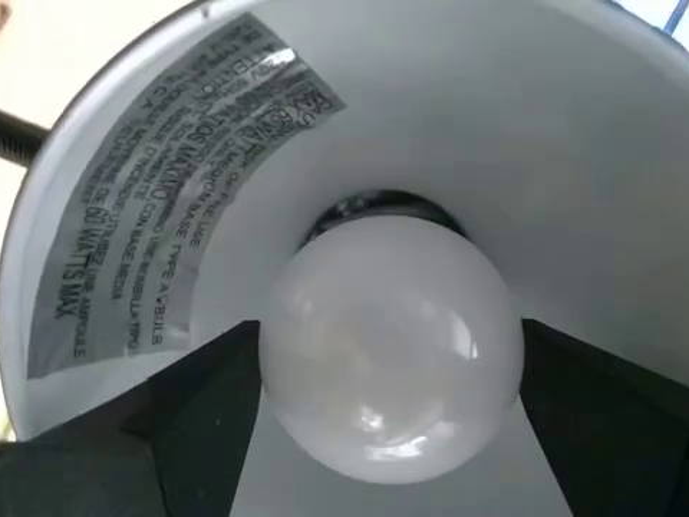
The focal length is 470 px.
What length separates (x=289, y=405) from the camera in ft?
0.307

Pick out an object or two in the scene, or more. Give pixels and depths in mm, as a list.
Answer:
- lightbulb [389,352]: 89 mm
- lamp shade [124,231]: 88 mm

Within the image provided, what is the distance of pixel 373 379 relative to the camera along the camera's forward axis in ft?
0.294

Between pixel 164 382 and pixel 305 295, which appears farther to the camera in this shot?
pixel 305 295

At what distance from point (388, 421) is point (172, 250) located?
0.197ft

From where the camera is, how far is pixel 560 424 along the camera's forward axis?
0.085 metres

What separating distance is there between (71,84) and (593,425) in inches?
15.66

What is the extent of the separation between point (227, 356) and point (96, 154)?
4.0cm

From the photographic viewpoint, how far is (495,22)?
78 millimetres

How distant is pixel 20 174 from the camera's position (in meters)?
0.333

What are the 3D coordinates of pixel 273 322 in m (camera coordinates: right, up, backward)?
(-0.015, -0.013, -0.097)

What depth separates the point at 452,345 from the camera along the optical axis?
0.286 ft

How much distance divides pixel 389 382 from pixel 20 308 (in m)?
0.063

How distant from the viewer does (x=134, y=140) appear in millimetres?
77

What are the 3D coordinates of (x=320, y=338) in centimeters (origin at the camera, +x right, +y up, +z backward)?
(-0.5, -1.6, -9.2)

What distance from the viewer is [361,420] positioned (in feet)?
0.293

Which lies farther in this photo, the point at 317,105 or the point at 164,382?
the point at 317,105

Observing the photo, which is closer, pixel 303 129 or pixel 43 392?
pixel 43 392
